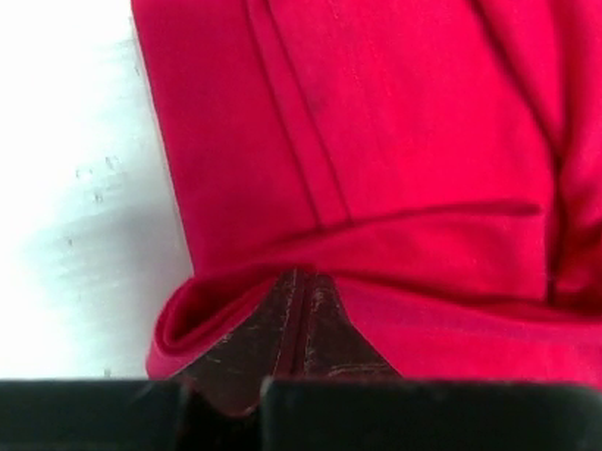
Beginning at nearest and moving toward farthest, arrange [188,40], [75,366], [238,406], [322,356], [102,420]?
[102,420]
[238,406]
[322,356]
[188,40]
[75,366]

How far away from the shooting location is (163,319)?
0.161m

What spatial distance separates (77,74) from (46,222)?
0.039m

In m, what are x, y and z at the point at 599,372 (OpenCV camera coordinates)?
(0.100, 0.049, 0.187)

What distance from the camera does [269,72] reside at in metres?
0.148

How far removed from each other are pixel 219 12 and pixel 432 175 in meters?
0.072

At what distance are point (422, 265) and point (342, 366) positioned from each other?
3.45 inches

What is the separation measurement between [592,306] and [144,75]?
14.4 cm

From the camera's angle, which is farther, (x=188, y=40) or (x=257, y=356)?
(x=188, y=40)

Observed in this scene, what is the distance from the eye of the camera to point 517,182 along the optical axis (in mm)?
166

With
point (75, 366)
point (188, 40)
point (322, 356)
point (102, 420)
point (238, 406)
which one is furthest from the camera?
point (75, 366)

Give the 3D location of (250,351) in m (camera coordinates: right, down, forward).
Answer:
(-0.008, 0.020, 0.092)

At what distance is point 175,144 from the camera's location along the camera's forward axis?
151mm

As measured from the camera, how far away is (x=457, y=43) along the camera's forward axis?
0.152m

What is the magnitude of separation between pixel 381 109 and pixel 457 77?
0.023 meters

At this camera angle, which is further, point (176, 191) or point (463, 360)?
point (463, 360)

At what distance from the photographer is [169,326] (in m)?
0.160

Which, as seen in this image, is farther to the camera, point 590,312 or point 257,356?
point 590,312

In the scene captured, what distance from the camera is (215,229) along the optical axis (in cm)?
15.9

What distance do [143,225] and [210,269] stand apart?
0.022m

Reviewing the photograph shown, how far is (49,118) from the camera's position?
5.70 inches

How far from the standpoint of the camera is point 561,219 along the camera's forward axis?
0.170 m

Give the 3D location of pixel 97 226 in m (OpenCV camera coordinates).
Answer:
(-0.054, 0.000, 0.156)
